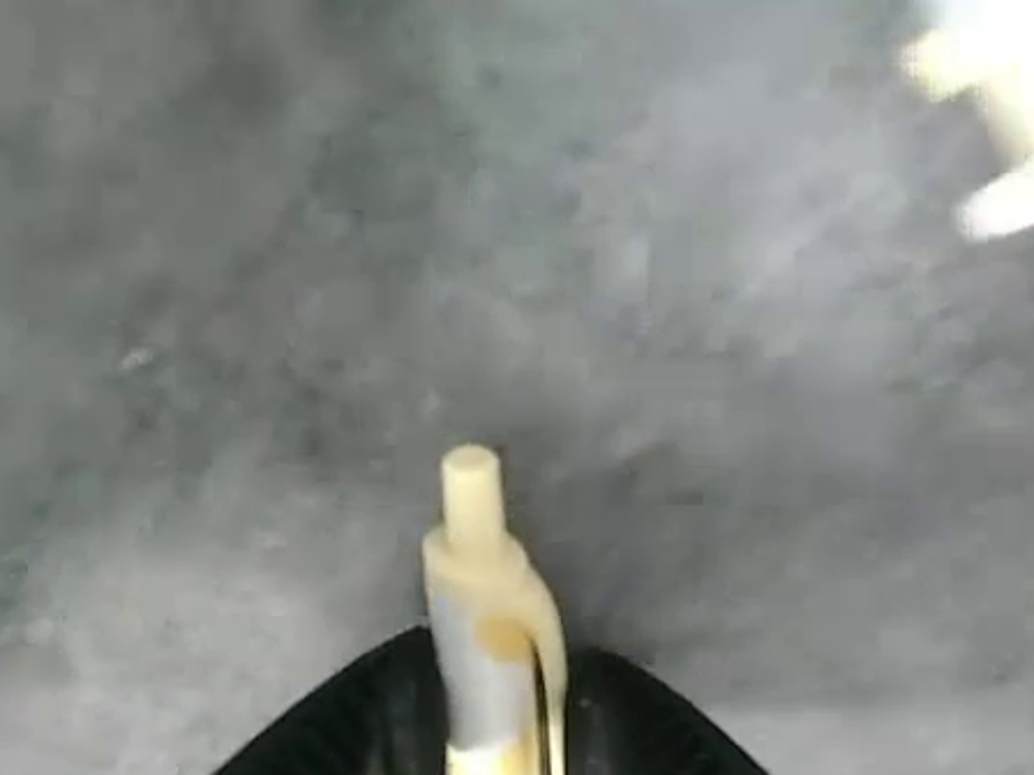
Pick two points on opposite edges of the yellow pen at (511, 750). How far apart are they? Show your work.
Real span ≈ 1.4 cm
Opposite edges: (448, 758), (565, 744)
Span in the image = √((565 − 448)² + (758 − 744)²) = 118 px
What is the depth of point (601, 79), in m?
0.082
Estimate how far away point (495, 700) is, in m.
0.113
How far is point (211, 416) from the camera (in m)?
0.105
